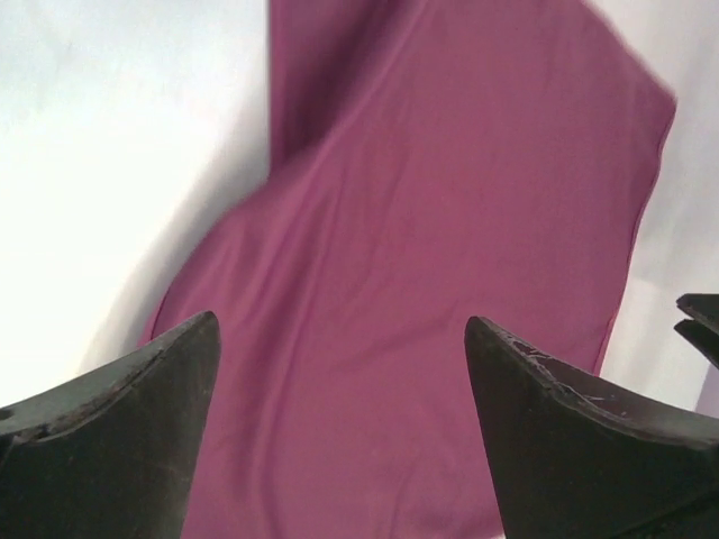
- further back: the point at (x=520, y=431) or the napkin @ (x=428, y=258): napkin @ (x=428, y=258)
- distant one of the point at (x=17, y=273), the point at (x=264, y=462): point at (x=264, y=462)
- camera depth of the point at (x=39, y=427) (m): 0.065
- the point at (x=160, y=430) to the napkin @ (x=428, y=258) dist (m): 0.265
